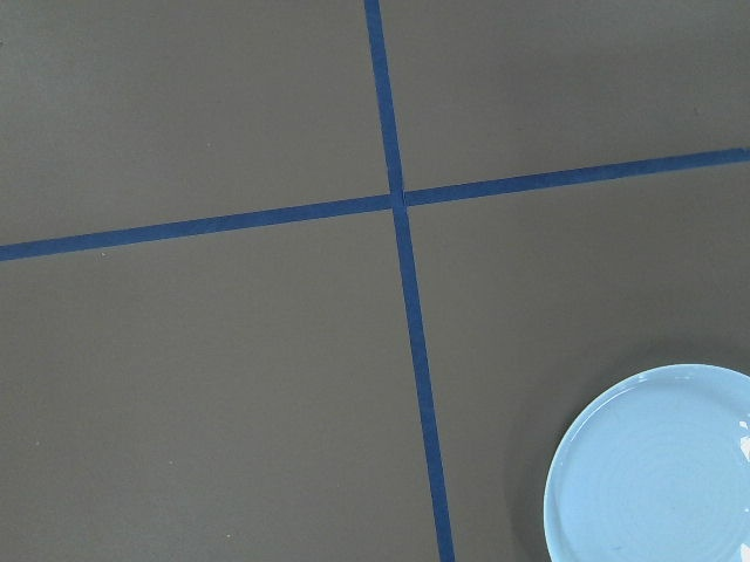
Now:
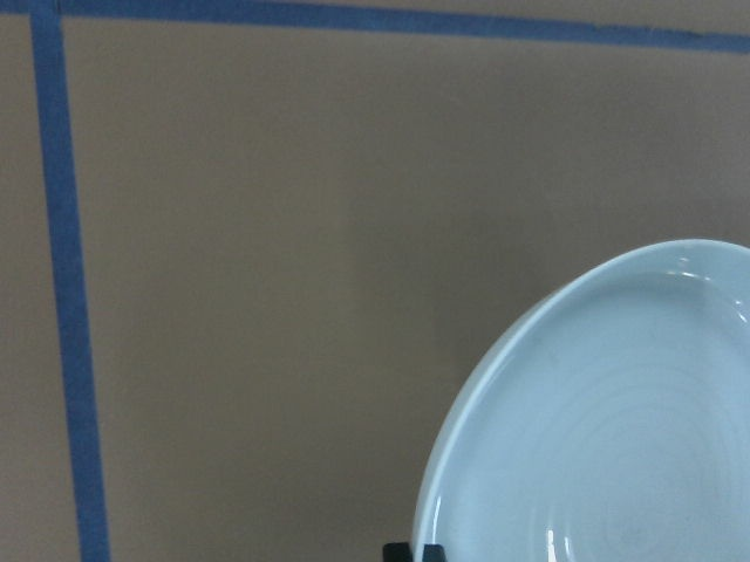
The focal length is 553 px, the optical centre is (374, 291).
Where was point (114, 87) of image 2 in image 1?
[432, 240]
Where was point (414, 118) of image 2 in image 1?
[609, 234]
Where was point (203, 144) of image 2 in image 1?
[480, 266]
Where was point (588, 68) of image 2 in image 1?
[739, 180]
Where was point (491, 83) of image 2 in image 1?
[663, 202]
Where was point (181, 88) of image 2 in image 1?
[467, 236]
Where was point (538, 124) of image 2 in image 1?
[701, 225]
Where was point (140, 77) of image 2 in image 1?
[445, 233]
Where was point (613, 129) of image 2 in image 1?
out of view
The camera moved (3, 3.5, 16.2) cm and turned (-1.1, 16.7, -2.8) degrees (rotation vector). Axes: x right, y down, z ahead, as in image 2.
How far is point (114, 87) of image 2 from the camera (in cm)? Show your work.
In image 1: (432, 240)
Lens distortion: small
With the camera's turn undone = (432, 240) rotated by (1.1, -16.7, 2.8) degrees = (272, 227)
Parallax in x = 272 - 114 = 158 px
Pixels from centre = 272 - 374 = -102 px
Depth = (focal length × move right - pixels from centre × move ahead) / parallax = (553 × 3 - (-102) × 16.2) / 158 = (1659 - (-1652.4)) / 158 = 3311.4 / 158 = 21.0 cm
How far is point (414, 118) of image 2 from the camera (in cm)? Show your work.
In image 1: (609, 234)
Lens distortion: small
With the camera's turn undone = (609, 234) rotated by (1.1, -16.7, 2.8) degrees = (438, 235)
Parallax in y = 235 - 118 = 117 px
Pixels from centre = 235 - 291 = -56 px
Depth = (focal length × move down - pixels from centre × move ahead) / parallax = (553 × 3.5 - (-56) × 16.2) / 117 = (1935.5 - (-907.2)) / 117 = 2842.7 / 117 = 24.3 cm
